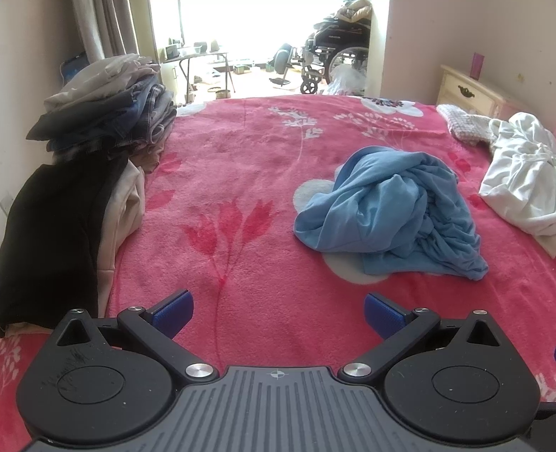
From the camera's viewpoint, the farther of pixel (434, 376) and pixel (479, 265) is pixel (479, 265).
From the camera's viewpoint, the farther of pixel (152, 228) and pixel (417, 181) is pixel (152, 228).
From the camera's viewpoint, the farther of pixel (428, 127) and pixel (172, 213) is pixel (428, 127).
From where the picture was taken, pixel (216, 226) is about 34.7 cm away.
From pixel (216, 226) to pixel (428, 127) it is 58.5 cm.
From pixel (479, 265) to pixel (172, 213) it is 42.7 cm.
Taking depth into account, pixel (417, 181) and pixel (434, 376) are 29.3 cm apart.
